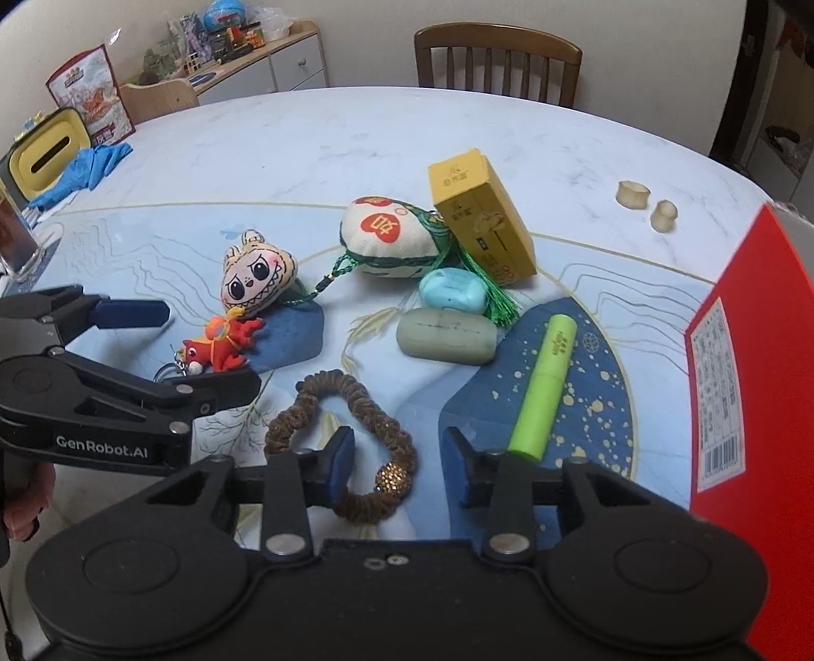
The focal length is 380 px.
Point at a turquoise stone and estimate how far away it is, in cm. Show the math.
Position in the image: (452, 291)
Edges: (418, 283), (487, 294)
Apparent size = sqrt((487 - 418)**2 + (294 - 283)**2) = 70 px
Physical size ~ 3.8 cm
Depth = focal length * physical size / apparent size = 380 * 3.8 / 70 = 20.6 cm
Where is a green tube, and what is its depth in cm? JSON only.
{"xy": [544, 389], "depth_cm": 17.0}
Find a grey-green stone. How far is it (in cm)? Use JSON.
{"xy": [446, 336], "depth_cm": 19.1}
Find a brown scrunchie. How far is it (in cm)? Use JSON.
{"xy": [371, 414], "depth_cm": 17.1}
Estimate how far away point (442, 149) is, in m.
0.330
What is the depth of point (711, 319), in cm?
16.1
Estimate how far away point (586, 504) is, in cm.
6.7
